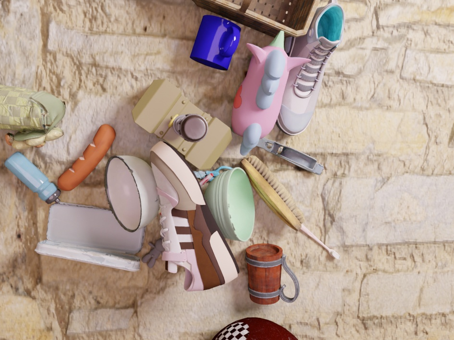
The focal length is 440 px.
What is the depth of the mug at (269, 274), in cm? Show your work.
Edges: (270, 243), (270, 304)
Physical size: about 13.0 cm
Apparent size = 304 - 243 = 61 px
Distance from the camera = focal length * physical size / apparent size = 440 * 13.0 / 61 = 93.8 cm
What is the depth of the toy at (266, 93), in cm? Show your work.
Edges: (282, 31), (242, 155)
Physical size: about 25.1 cm
Apparent size = sqrt((282 - 242)^2 + (155 - 31)^2) = 130 px
Distance from the camera = focal length * physical size / apparent size = 440 * 25.1 / 130 = 85.0 cm
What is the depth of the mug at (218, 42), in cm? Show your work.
Edges: (224, 18), (208, 66)
Physical size: about 9.9 cm
Apparent size = sqrt((224 - 208)^2 + (66 - 18)^2) = 51 px
Distance from the camera = focal length * physical size / apparent size = 440 * 9.9 / 51 = 85.4 cm
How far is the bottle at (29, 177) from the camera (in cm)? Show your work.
Edges: (9, 156), (59, 202)
Physical size: about 13.7 cm
Apparent size = sqrt((59 - 9)^2 + (202 - 156)^2) = 68 px
Distance from the camera = focal length * physical size / apparent size = 440 * 13.7 / 68 = 88.6 cm
